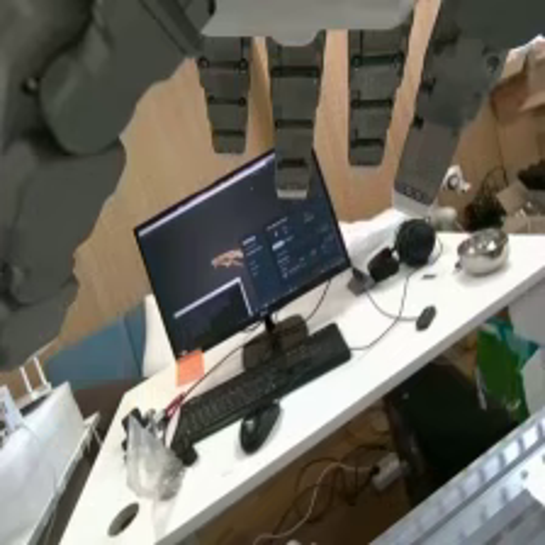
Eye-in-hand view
Give me the longest visible dimension of the monitor.
Options: 522 mm | 1099 mm
522 mm
How far back from the lens is the monitor?
Options: 1988 mm | 1366 mm | 2891 mm | 939 mm
939 mm
Let me know the depth of the keyboard.
Options: 787 mm | 261 mm | 150 mm | 453 mm
787 mm
How far from the monitor at <225, 259> is the keyboard at <324, 351>?
Options: 344 mm | 725 mm
344 mm
